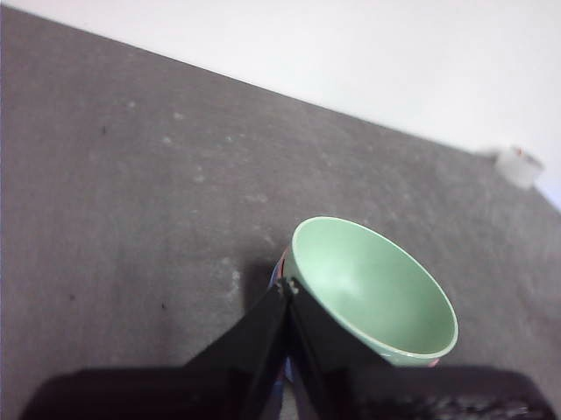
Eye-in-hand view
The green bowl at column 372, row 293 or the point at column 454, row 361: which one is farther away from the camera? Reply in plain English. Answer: It would be the point at column 454, row 361.
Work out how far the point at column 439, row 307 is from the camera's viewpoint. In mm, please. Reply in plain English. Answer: Somewhere near 347 mm.
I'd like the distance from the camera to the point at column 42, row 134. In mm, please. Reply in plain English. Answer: Roughly 451 mm.
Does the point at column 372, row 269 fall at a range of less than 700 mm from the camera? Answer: yes
